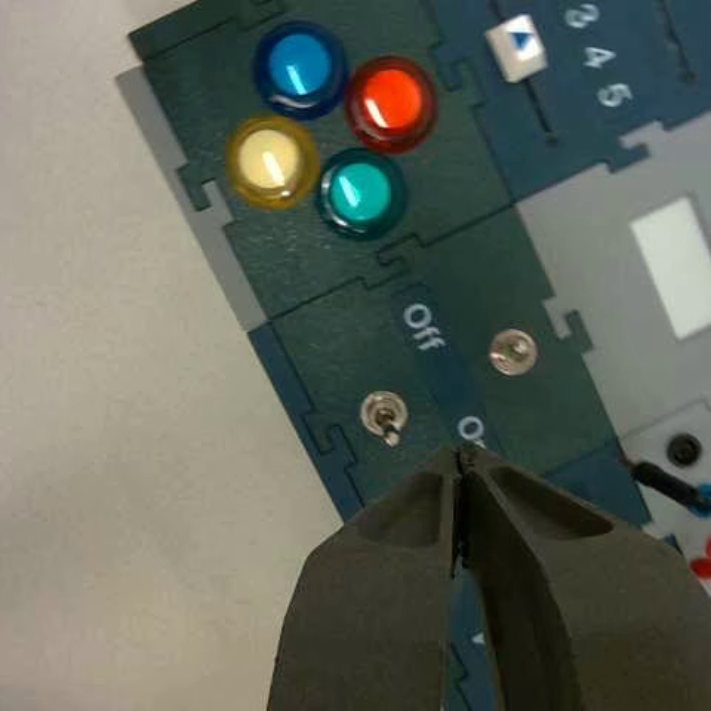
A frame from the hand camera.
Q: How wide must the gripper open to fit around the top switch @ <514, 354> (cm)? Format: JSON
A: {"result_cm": 1.8}
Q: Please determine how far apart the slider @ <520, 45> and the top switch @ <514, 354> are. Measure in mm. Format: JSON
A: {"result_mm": 106}
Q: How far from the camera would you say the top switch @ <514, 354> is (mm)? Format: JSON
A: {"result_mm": 235}
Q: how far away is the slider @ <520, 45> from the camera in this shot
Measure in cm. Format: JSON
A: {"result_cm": 20.8}
